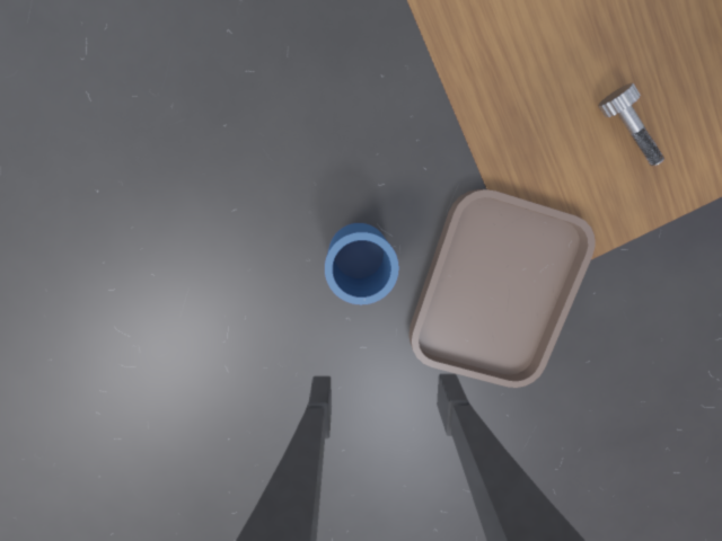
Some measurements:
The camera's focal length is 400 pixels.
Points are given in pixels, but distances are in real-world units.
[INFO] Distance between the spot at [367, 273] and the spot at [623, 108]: 0.22m
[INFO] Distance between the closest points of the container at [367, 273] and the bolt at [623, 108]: 0.18m
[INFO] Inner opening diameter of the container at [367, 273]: 0.04m
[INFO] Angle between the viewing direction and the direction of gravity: 13 degrees
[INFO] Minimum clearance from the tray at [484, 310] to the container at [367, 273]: 0.03m
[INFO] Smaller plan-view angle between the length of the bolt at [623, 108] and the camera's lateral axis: 50 degrees
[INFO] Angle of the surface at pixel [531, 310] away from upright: 90 degrees
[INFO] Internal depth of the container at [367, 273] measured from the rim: 0.05m
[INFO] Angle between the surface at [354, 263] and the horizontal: 0 degrees
